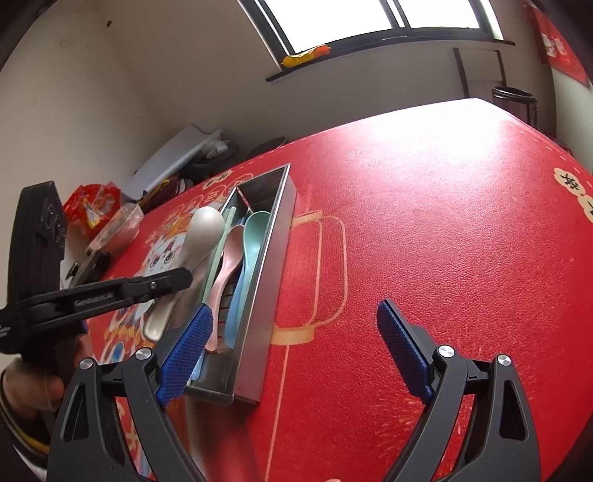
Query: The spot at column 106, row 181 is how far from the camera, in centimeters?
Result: 80.4
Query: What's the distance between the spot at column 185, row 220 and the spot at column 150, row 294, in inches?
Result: 13.8
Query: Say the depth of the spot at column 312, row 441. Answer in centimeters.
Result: 10.0
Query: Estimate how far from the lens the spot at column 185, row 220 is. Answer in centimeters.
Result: 45.5
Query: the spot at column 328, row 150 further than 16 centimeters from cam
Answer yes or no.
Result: Yes.
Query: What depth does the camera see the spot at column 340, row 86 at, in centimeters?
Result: 92.7
